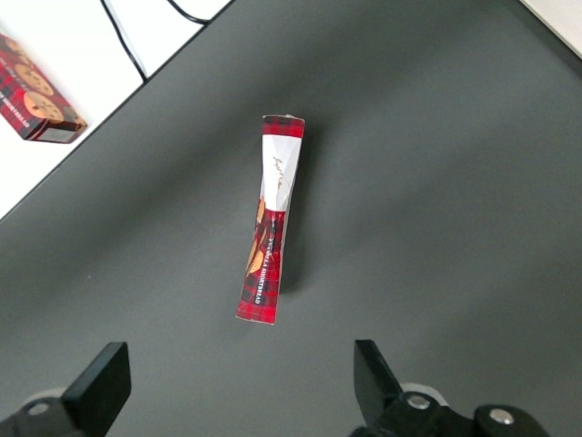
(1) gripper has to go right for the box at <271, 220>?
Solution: yes
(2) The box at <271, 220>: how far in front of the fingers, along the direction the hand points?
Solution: About 21.9 cm along the axis.
